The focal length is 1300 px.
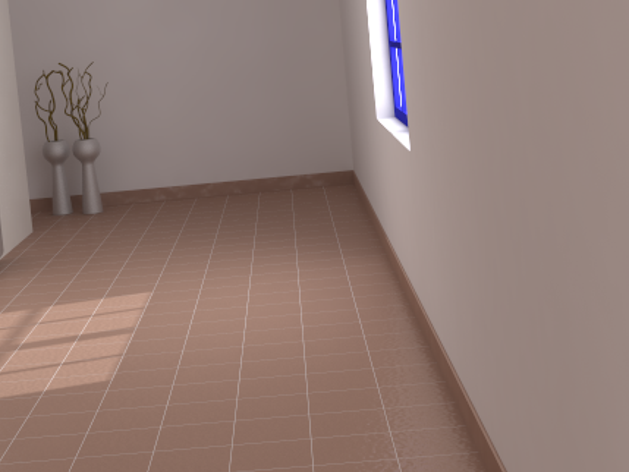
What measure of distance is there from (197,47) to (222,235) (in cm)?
221

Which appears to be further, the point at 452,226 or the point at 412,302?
the point at 412,302

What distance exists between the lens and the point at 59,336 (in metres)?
5.58

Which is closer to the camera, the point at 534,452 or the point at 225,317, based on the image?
the point at 534,452

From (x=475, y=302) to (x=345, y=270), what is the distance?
295cm

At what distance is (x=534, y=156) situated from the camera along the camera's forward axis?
8.16 feet

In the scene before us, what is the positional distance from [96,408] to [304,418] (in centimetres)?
77

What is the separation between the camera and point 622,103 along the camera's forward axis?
1802mm

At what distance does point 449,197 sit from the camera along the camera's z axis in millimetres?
3908

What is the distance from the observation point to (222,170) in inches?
384

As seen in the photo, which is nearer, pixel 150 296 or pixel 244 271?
pixel 150 296

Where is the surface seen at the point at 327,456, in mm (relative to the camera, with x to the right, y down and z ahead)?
(35, 630, 3802)

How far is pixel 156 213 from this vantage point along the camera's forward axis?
910 cm

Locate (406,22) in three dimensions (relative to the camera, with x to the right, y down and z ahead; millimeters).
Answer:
(332, -767, 4656)

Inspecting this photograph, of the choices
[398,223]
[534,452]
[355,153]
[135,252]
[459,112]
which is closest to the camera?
[534,452]

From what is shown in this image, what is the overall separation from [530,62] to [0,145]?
5994 mm

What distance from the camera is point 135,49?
9.58m

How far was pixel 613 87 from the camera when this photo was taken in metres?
1.84

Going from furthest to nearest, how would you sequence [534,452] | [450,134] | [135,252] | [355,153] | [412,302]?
[355,153] → [135,252] → [412,302] → [450,134] → [534,452]

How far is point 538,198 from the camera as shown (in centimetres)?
249

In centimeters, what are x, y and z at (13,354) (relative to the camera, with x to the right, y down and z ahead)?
(-123, 48, 533)

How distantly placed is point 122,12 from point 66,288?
11.4ft

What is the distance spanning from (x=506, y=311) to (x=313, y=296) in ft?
9.69
